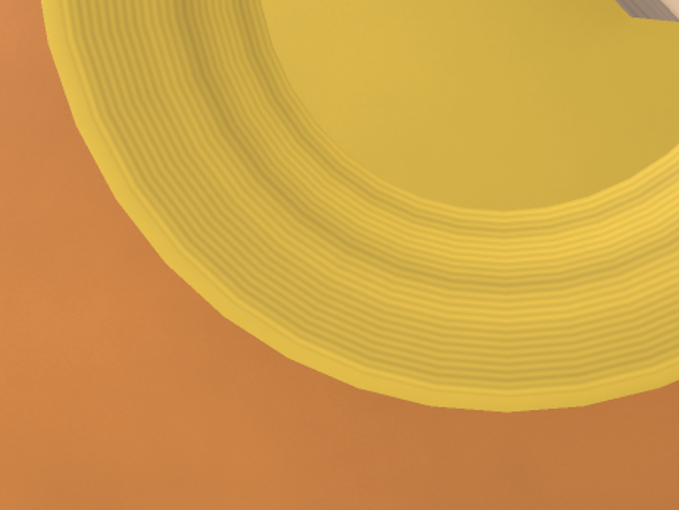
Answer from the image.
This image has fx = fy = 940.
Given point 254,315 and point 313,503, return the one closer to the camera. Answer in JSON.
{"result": "point 254,315"}

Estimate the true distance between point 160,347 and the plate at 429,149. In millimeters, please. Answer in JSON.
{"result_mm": 72}

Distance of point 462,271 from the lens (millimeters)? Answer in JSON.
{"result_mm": 190}

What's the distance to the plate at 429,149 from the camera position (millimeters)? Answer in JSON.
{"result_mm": 189}

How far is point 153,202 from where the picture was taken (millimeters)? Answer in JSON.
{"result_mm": 176}

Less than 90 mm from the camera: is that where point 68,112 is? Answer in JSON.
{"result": false}

